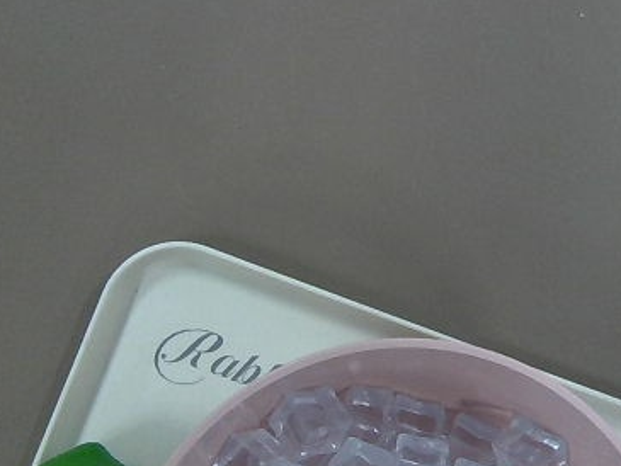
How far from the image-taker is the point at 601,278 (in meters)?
0.373

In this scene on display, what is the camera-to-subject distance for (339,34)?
388 mm

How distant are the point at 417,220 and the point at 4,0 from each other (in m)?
0.218

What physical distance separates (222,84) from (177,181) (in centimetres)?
5.1

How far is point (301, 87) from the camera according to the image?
385 mm

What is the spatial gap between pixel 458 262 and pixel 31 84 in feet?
0.707

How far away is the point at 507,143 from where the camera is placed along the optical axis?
38.1 cm

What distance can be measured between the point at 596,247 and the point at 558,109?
0.070m

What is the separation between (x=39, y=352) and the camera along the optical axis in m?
0.371

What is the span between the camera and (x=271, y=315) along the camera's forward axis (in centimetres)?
37.1

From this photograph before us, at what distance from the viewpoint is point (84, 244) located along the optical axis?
0.376 m

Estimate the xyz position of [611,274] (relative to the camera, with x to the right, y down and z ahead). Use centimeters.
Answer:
(14.7, 2.0, 37.3)

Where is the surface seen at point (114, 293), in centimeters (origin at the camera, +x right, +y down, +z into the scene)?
(-8.6, 2.7, 36.3)

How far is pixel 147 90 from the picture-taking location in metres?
0.385

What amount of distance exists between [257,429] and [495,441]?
0.319ft

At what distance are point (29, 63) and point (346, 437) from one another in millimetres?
226

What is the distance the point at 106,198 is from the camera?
0.379 meters

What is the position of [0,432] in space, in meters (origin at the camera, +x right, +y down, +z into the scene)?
(-0.137, 0.090, 0.366)
